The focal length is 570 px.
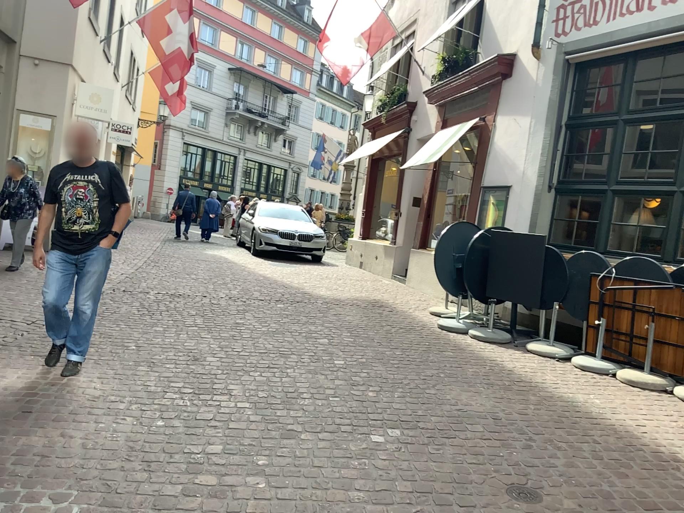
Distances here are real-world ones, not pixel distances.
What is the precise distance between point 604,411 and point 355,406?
1832 millimetres

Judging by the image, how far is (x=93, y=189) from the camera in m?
3.81

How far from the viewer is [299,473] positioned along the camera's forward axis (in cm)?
277

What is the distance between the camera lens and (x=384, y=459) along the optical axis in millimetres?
3000

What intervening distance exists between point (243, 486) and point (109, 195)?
2.27 m

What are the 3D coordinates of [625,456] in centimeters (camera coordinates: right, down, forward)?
(167, 116, 331)

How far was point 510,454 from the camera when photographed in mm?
3191

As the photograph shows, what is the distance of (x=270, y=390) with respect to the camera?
393cm

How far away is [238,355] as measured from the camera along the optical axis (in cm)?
472

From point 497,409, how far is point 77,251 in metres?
3.05

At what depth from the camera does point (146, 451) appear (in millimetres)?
2869

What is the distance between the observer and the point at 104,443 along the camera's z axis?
9.55 ft

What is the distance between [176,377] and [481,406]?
215 centimetres

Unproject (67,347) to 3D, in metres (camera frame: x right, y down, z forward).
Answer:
(-1.90, 0.64, 4.02)

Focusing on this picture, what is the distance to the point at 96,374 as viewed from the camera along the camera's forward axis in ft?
12.9

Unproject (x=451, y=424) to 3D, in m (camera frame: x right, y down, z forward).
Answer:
(0.72, 1.05, 3.56)
